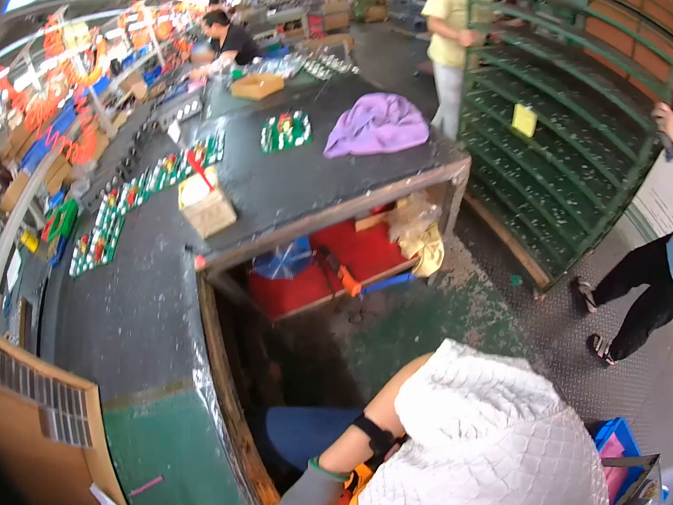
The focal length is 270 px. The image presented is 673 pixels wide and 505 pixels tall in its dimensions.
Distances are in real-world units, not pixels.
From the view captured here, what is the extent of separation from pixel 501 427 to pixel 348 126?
31.40 inches

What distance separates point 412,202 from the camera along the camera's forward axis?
0.913 m

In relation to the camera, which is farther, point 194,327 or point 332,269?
point 332,269

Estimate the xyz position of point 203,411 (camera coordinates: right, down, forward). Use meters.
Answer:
(-0.260, 0.307, 0.413)

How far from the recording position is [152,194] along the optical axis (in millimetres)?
814

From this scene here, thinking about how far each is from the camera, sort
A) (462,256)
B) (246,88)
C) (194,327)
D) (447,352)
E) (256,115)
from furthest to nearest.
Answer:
1. (462,256)
2. (246,88)
3. (256,115)
4. (194,327)
5. (447,352)

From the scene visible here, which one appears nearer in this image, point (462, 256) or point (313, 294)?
point (313, 294)

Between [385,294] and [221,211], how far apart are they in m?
0.879

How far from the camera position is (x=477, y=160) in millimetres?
1212

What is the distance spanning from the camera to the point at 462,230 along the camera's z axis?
144.7cm

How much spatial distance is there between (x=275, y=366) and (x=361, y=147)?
91.2 cm

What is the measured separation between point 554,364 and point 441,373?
3.939ft

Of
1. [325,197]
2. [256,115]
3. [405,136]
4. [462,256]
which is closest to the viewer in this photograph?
[325,197]

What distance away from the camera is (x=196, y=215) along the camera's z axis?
1.875 ft

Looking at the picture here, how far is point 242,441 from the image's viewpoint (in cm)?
41.8

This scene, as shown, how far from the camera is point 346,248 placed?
3.540ft

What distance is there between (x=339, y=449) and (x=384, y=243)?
825mm

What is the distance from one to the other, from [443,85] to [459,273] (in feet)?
3.337

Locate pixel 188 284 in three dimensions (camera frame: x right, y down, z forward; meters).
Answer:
(-0.359, 0.082, 0.586)

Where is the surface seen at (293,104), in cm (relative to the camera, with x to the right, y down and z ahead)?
(-18.0, -58.1, 95.1)

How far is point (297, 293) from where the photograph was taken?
3.168 ft

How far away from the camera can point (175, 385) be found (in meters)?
0.443
